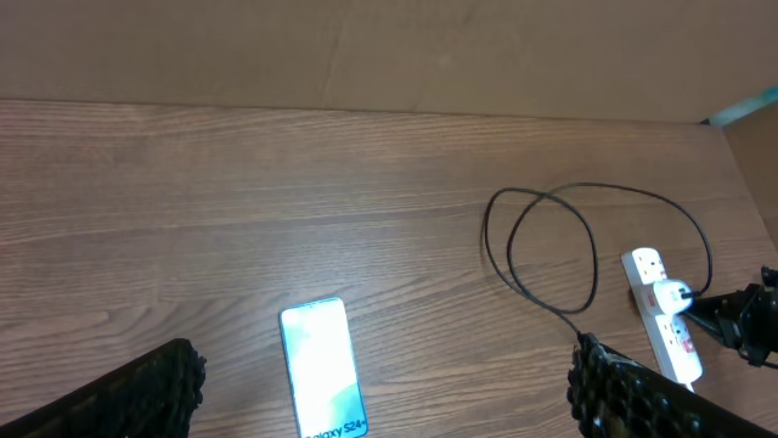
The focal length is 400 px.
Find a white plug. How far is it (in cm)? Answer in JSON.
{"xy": [658, 291], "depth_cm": 59.1}
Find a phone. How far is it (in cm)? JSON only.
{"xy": [331, 414], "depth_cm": 44.0}
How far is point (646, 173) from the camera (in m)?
0.746
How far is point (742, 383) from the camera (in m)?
0.650
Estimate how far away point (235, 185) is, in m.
0.498
